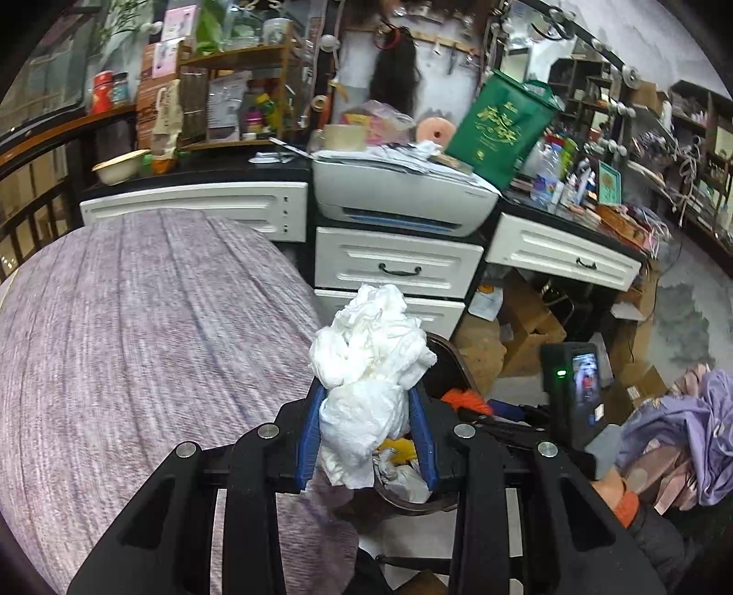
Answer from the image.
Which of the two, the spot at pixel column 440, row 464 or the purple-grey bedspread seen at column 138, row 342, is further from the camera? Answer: the purple-grey bedspread seen at column 138, row 342
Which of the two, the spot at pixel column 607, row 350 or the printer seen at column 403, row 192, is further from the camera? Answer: the spot at pixel column 607, row 350
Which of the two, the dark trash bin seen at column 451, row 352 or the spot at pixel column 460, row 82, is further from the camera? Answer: the spot at pixel column 460, row 82
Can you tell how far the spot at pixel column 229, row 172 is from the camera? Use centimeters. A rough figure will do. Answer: 54 centimeters
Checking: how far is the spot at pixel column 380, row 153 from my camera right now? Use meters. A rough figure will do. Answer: 0.55 meters
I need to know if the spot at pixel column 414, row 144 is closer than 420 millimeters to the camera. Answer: no
